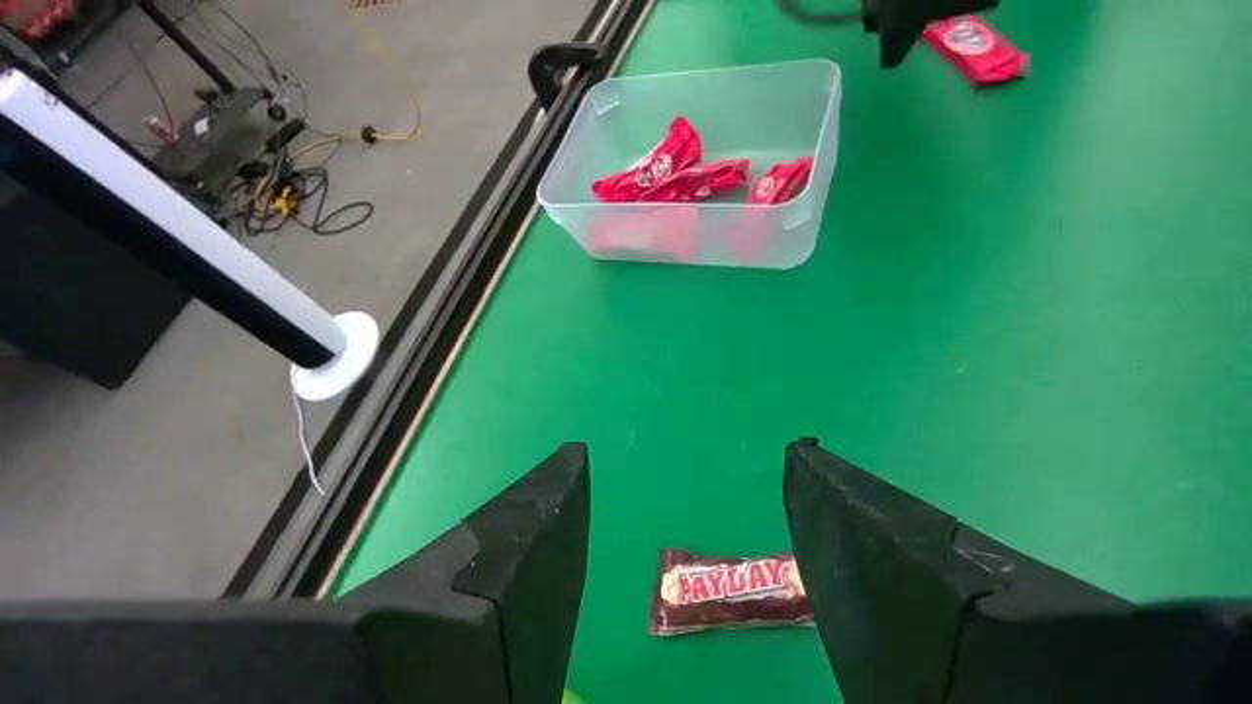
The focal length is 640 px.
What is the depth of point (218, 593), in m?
1.498
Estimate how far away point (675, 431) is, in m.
0.365
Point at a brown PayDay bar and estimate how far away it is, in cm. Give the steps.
Position in the image: (730, 589)
Edge pixels: (731, 558), (731, 628)
Span in pixels = 628 - 558 = 70 px
Real span ~ 3.2 cm
Depth = focal length * real span / span in pixels = 640 * 3.2 / 70 = 29.3 cm
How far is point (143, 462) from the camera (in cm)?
185.8
